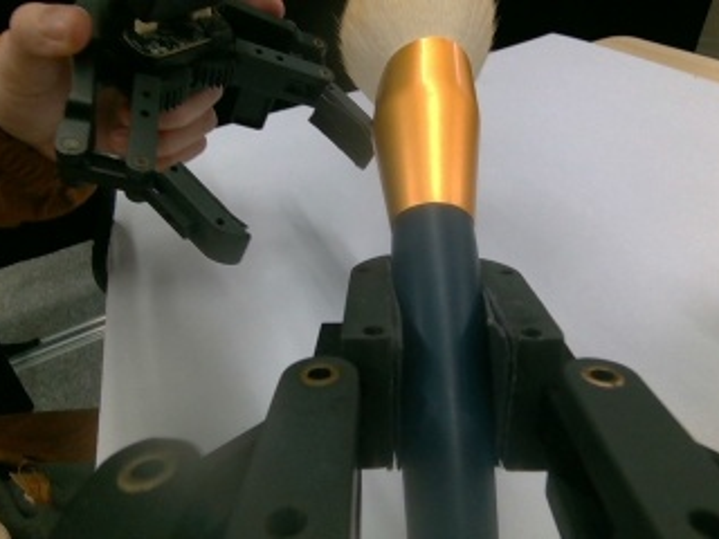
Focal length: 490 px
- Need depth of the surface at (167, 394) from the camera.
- 24.0 cm.
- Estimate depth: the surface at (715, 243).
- 25.2 cm.
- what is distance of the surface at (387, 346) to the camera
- 6.8 cm.
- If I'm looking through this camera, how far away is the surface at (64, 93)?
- 22.7 cm.
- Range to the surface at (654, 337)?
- 21.4 cm.
